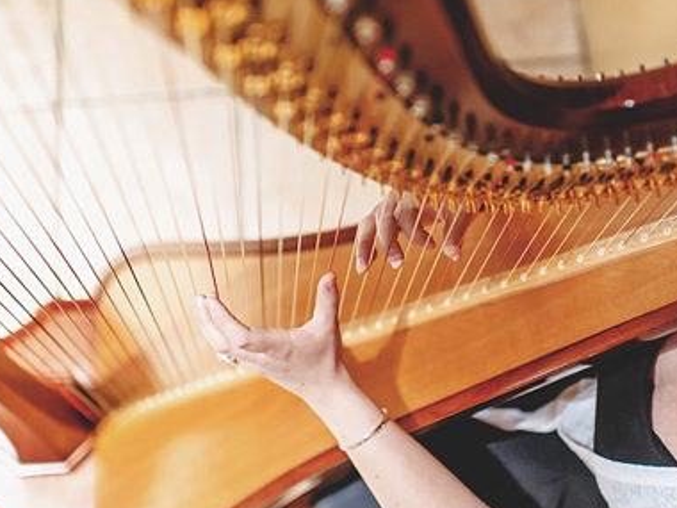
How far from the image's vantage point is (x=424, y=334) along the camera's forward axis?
48.2 inches

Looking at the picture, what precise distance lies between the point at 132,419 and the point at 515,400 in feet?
2.14

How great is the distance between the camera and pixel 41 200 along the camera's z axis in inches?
74.6

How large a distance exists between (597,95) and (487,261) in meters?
0.56

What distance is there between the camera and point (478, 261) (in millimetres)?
1237

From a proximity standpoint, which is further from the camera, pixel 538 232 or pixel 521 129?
pixel 538 232

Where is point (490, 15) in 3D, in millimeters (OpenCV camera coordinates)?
(423, -663, 2087)

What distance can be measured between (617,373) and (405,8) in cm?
91

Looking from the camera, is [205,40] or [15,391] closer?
[205,40]

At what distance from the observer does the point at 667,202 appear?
3.75 feet

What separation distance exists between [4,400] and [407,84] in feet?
2.54

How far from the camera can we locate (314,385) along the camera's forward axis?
3.53 ft

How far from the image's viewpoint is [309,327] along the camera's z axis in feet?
3.49

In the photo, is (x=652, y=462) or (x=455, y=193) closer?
(x=455, y=193)

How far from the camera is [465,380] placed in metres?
1.17

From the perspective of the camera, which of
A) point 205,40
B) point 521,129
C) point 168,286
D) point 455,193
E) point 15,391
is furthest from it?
point 168,286

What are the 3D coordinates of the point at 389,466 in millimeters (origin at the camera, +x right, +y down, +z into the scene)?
(73, 302, 1082)

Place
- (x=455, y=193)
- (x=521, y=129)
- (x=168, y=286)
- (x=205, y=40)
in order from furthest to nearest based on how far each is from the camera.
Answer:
(x=168, y=286) → (x=455, y=193) → (x=521, y=129) → (x=205, y=40)

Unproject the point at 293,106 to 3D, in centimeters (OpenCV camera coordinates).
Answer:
(-4, -12, 62)

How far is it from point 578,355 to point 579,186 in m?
0.38

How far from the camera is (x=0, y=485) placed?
1269 mm

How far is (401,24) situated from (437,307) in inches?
30.3

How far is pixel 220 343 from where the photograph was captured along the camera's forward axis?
1.02 m
